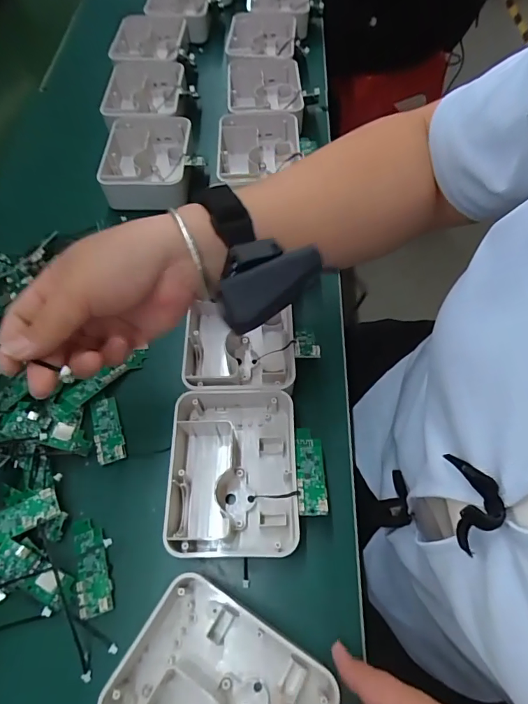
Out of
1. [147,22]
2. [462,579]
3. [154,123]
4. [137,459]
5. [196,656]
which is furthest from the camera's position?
[147,22]

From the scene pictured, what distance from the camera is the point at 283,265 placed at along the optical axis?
0.856 feet

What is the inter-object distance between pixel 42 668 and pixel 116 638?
0.054 meters

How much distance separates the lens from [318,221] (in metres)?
0.306

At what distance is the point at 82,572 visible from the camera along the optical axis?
324 mm

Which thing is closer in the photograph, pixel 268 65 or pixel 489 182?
pixel 489 182

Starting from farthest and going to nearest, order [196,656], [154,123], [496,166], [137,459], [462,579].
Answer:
[154,123] → [137,459] → [196,656] → [496,166] → [462,579]

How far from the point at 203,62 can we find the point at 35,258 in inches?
17.49

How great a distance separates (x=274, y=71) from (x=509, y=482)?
0.614 meters

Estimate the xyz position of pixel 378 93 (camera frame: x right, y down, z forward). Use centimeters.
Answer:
(30.1, -67.8, 110.3)

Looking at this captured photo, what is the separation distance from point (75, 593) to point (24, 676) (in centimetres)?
5.8

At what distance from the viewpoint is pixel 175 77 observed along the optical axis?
0.602m

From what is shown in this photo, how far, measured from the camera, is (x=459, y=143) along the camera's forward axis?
284 mm

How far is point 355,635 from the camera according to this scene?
307mm

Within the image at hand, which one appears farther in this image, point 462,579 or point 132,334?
point 132,334

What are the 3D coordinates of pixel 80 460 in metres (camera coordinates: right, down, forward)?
(-0.158, 0.094, 0.363)

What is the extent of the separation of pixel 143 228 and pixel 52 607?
28.1cm

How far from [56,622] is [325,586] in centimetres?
20.1

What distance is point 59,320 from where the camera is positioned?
252mm

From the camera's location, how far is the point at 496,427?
0.220m

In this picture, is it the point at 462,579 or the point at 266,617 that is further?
the point at 266,617

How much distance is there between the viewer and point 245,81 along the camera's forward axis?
60.4 cm

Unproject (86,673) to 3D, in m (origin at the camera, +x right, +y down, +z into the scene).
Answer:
(-0.126, 0.228, 0.298)
